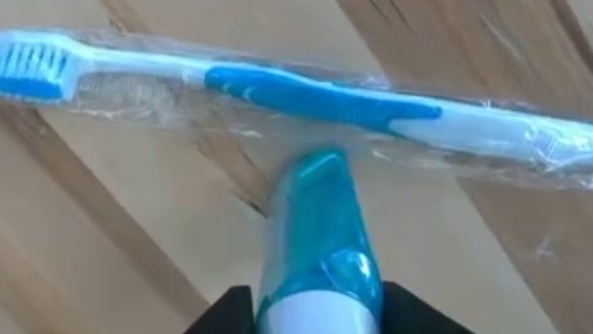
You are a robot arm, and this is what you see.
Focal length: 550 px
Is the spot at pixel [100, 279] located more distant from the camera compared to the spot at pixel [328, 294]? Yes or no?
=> yes
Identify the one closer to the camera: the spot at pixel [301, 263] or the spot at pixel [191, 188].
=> the spot at pixel [301, 263]
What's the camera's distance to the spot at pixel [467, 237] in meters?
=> around 0.163 m
